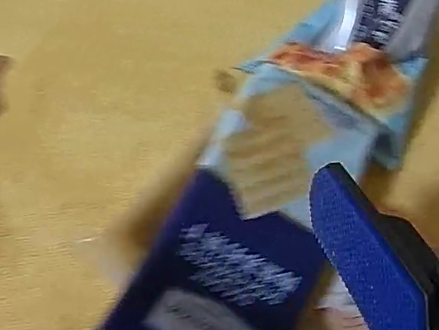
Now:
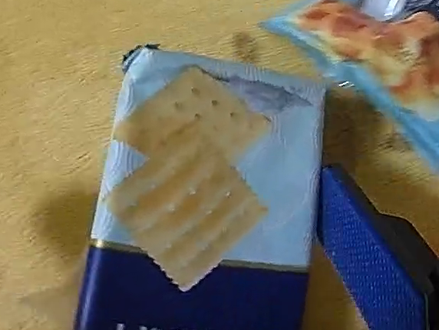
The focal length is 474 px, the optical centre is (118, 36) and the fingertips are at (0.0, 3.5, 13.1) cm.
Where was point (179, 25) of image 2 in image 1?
[177, 67]
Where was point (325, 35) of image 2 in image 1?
[288, 68]
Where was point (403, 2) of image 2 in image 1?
[348, 36]
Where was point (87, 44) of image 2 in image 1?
[106, 83]
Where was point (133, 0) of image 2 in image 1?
[141, 50]
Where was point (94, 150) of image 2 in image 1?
[114, 159]
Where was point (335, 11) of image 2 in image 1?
[295, 51]
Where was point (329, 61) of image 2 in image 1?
[291, 87]
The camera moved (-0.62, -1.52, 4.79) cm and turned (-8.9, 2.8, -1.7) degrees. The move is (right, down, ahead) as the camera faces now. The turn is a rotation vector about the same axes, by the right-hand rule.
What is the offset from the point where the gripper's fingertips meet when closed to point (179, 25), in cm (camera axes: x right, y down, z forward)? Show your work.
Match in image 1: (177, 67)
Lens distortion: small
Without the rotation = (177, 67) rotated by (8.9, -2.8, 1.7) degrees = (154, -5)
Parallax in y = -5 - 25 = -30 px
Pixels from centre = -5 - 36 = -41 px
Depth = (focal length · move down - pixels from centre · move ahead) / parallax = (474 · (-1.52) - (-41) · 4.79) / (-30) = (-720.48 - (-196.39)) / (-30) = -524.09 / (-30) = 17.5 cm
Right of the camera = (x - centre x) · depth / focal length = (179 - 118) · 17.5 / 474 = 2.3 cm
Down from the camera = (y - centre y) · depth / focal length = (25 - 36) · 17.5 / 474 = -0.4 cm
Offset = (right, down, depth) - fingertips = (2.3, -0.4, 17.5) - (0.0, 3.5, 13.1) = (2.3, -3.9, 4.4) cm
Is that point where the fingertips would close? no
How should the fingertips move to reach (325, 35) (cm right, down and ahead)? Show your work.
Match in image 1: (288, 68)
Lens distortion: too large to triangulate
Depth ≈ 14.4 cm
Right of the camera ≈ 6.8 cm
Down from the camera ≈ -0.1 cm
Offset = (right, down, depth) - fingertips = (6.8, -0.1, 14.4) - (0.0, 3.5, 13.1) = (6.8, -3.6, 1.3) cm
Is that point where the fingertips would close? no
